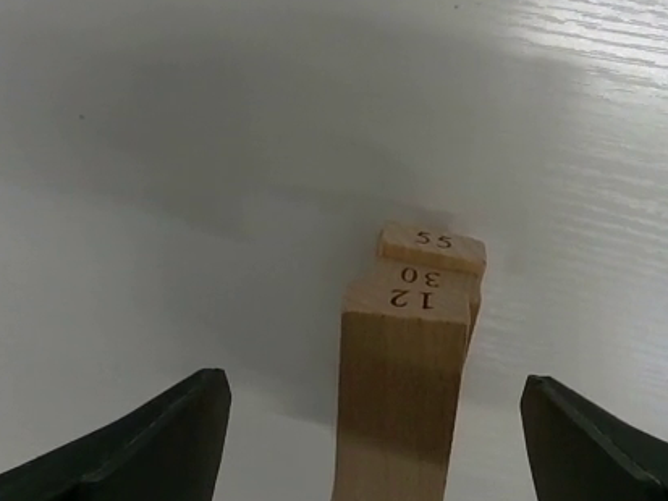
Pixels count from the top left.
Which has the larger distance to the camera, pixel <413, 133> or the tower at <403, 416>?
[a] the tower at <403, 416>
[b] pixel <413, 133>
[b]

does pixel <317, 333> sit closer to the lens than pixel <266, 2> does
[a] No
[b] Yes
[a]

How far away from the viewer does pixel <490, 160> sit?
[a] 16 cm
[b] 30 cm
[a]

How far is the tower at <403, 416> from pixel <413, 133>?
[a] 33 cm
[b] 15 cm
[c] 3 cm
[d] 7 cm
[d]

